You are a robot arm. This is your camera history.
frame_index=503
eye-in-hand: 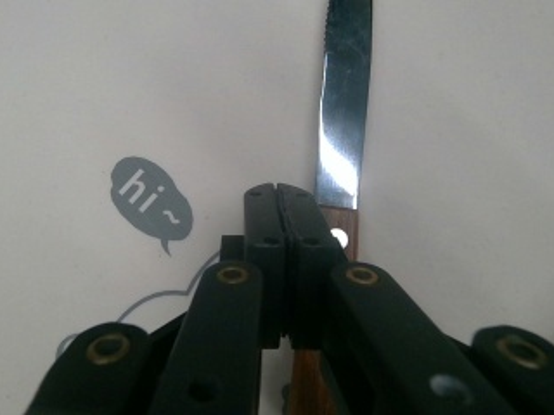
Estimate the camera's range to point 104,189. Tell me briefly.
113 mm or so.
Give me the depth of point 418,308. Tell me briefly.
About 64 mm.
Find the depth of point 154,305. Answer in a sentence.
That's 105 mm.
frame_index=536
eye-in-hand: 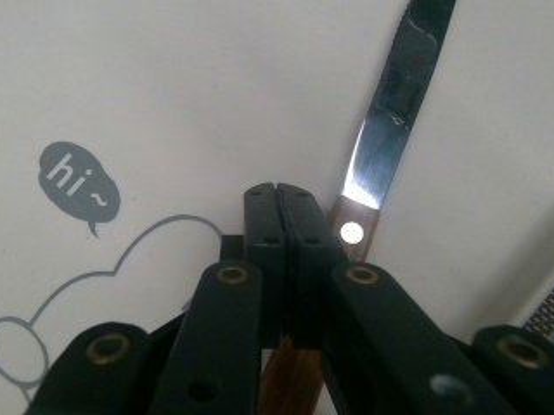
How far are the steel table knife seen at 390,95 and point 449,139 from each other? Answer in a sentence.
It comes to 23 mm.
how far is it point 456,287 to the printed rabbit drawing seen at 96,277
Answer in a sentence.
My estimate is 103 mm.
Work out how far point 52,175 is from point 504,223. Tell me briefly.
Best guess: 137 mm.
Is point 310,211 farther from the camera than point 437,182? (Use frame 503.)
no
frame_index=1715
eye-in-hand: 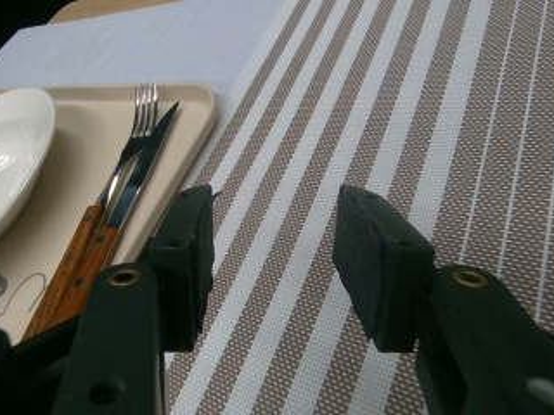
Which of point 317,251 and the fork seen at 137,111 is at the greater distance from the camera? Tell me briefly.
Probably the fork seen at 137,111.
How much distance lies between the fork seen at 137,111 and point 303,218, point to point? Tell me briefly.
Best guess: 171 mm.
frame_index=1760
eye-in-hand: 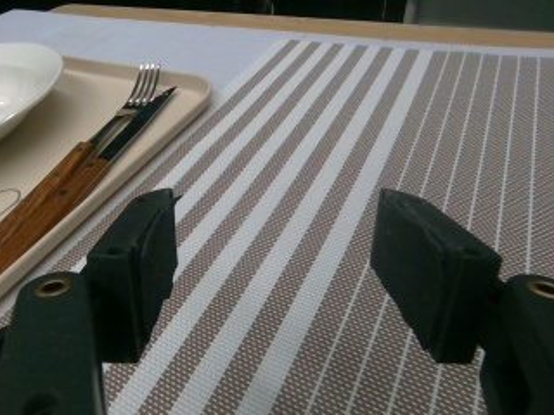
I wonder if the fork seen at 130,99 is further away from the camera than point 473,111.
yes
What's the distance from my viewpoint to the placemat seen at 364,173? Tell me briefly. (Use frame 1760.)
Roughly 228 mm.
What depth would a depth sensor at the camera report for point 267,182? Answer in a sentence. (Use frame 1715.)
Point 267,182 sits about 207 mm away.
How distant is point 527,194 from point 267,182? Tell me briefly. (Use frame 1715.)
Around 116 mm, point to point.
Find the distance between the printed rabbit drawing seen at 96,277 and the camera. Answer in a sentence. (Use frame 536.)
Its depth is about 105 mm.
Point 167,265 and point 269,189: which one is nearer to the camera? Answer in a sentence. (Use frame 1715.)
That's point 167,265.
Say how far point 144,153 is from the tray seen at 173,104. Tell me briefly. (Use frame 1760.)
Estimated: 75 mm.
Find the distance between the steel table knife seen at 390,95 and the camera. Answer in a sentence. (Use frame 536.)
It's 124 mm away.
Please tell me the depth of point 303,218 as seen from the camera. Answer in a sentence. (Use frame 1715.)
I'd say 187 mm.
